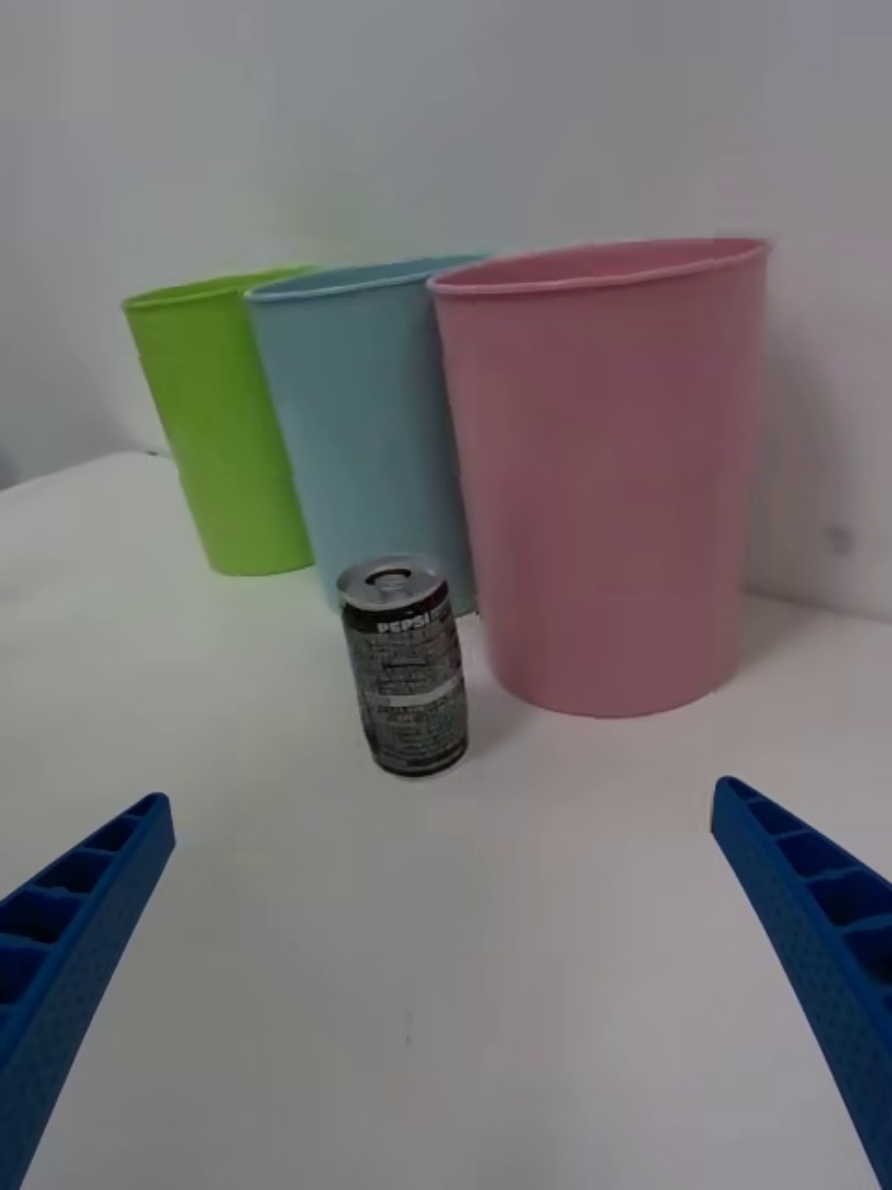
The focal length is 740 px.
the light blue bin @ 363,421 → the pink bin @ 614,475 length	0.17m.
camera depth of the green bin @ 223,421	0.55m.
approx. length of the can	0.11m.
the can width, estimated	0.05m.
camera-nearest of the light blue bin @ 363,421 and the can	The can.
estimated depth of the pink bin @ 614,475	0.33m.
